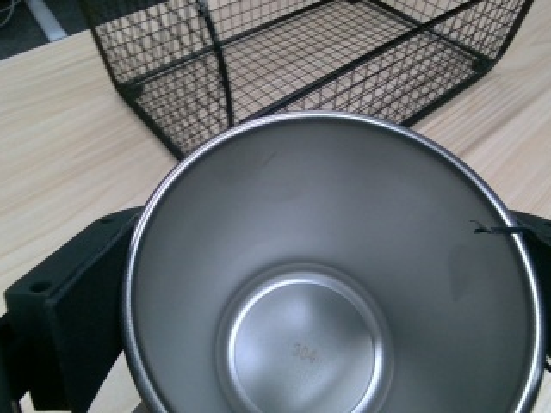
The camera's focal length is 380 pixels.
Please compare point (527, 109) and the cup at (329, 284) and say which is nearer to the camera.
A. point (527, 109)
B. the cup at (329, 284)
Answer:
B. the cup at (329, 284)
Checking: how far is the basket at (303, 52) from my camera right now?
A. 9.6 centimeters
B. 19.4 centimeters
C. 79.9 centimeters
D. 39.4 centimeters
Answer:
D. 39.4 centimeters
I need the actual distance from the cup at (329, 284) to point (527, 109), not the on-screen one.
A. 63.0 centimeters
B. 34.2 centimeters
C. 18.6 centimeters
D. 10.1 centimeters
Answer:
B. 34.2 centimeters
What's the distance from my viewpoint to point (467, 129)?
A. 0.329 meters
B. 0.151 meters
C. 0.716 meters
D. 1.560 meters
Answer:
A. 0.329 meters
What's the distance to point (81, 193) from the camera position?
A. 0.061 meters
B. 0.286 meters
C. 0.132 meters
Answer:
B. 0.286 meters
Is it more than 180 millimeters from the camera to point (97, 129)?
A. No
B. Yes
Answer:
B. Yes
